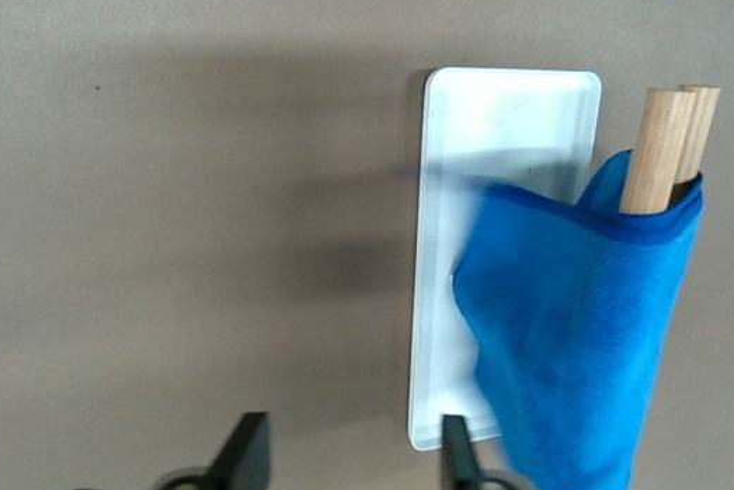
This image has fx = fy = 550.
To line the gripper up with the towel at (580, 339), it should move 86 mm right and 26 mm up.
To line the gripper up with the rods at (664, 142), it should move 103 mm right and 99 mm up.
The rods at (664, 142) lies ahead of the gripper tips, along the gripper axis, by 26 mm.
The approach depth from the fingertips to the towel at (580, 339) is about 52 mm.
